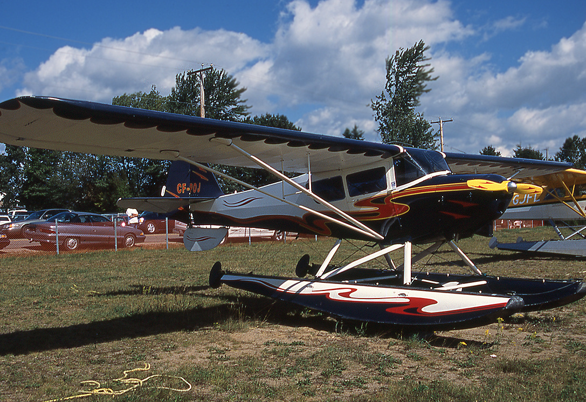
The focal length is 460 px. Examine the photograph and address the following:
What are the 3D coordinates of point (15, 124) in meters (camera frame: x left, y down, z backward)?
(2.98, -0.82, -4.88)

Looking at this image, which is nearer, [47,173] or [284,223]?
[284,223]

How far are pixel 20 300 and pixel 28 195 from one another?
50.0 m

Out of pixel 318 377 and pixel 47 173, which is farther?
pixel 47 173

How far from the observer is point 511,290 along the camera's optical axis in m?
7.47

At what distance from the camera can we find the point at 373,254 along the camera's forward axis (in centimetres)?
735

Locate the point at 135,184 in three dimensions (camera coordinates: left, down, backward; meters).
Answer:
(16.65, -1.79, -48.01)

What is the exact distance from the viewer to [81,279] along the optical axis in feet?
38.8

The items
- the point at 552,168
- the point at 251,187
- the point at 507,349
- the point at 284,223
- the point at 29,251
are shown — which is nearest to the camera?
the point at 507,349

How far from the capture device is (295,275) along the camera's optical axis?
11.8 metres

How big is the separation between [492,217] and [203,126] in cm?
448

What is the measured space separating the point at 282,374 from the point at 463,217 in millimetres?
3838

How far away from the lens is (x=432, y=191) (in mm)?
7061

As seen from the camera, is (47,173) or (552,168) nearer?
(552,168)

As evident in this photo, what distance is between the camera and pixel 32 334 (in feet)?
21.2

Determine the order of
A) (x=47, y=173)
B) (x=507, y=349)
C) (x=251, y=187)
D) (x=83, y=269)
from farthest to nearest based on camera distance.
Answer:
(x=47, y=173) > (x=83, y=269) > (x=251, y=187) > (x=507, y=349)

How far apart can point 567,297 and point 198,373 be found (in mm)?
5153

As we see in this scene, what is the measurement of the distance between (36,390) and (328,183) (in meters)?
5.65

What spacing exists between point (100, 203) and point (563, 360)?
49818mm

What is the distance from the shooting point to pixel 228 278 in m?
8.57

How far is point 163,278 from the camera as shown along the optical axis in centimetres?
1201

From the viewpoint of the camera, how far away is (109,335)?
21.2ft

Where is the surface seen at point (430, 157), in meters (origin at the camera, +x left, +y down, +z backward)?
(-2.28, -0.72, -7.63)
